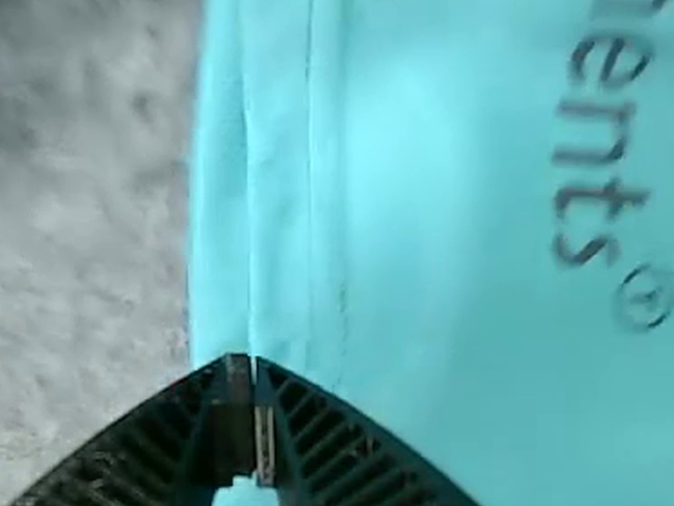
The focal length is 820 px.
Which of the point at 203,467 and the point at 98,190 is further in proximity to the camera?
the point at 98,190

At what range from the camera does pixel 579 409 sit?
15.5 centimetres

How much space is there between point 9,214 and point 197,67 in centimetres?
4.5

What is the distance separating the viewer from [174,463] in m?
0.103

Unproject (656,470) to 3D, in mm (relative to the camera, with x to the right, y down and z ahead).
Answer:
(59, 40, 157)

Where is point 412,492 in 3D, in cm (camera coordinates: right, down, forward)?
(0.9, 2.8, 9.7)

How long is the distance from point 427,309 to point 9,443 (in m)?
0.084

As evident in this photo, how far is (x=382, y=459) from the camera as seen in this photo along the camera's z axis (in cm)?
10.3

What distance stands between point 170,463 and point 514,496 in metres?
0.077

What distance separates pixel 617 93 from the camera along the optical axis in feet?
0.506

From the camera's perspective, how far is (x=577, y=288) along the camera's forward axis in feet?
0.511

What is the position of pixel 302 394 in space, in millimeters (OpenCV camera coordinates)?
(-5, 21, 119)

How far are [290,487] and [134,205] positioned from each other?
71 millimetres

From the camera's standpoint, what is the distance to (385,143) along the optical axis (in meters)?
0.151

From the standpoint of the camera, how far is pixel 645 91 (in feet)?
0.507

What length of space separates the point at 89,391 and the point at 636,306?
0.341ft

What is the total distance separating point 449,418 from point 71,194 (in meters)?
0.082

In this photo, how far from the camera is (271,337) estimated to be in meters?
0.146

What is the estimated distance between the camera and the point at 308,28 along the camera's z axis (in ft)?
0.467

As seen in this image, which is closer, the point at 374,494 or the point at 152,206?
the point at 374,494

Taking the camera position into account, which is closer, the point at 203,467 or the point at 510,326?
the point at 203,467
